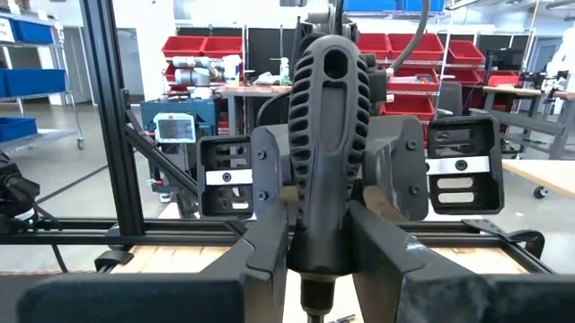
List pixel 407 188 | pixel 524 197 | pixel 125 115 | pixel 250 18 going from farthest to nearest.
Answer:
pixel 250 18 > pixel 524 197 > pixel 125 115 > pixel 407 188

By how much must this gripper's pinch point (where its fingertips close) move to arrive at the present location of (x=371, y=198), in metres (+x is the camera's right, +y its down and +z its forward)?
(0.025, -0.003, 0.017)

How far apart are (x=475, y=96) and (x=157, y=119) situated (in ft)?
11.71

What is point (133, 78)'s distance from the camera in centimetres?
497.5

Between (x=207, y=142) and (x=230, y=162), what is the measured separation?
21mm

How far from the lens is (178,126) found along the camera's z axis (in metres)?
2.22

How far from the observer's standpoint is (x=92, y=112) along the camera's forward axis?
14.781 feet

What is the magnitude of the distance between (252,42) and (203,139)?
3.53 meters

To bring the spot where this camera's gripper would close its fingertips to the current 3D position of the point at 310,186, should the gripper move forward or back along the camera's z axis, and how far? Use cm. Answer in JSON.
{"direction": "back", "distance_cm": 1.8}

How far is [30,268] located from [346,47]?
2185 millimetres

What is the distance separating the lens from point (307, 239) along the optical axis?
87mm

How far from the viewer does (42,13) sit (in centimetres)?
311.7

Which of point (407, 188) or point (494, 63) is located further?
point (494, 63)

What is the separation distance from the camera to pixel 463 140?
0.17 meters

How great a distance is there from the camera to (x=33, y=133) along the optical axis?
10.181 feet

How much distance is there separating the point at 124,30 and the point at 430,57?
4.74m

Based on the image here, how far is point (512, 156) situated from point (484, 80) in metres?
0.98

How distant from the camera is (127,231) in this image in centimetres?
55.3

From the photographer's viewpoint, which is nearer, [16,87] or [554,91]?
[554,91]

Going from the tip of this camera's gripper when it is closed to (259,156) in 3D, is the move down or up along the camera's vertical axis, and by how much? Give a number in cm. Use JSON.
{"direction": "up", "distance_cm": 2.3}

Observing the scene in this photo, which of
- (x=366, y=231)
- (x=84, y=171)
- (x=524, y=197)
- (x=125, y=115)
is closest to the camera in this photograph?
(x=366, y=231)

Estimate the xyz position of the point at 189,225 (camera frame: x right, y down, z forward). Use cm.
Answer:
(-20.6, 12.9, 60.0)

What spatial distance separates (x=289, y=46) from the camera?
337.4cm

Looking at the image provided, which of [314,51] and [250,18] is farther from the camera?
[250,18]

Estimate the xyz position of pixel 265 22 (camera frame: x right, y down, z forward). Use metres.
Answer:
(-0.281, -1.709, 3.520)

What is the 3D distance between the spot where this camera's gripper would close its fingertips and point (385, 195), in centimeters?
3.7

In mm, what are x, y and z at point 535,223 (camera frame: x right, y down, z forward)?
(1910, 468, 2222)
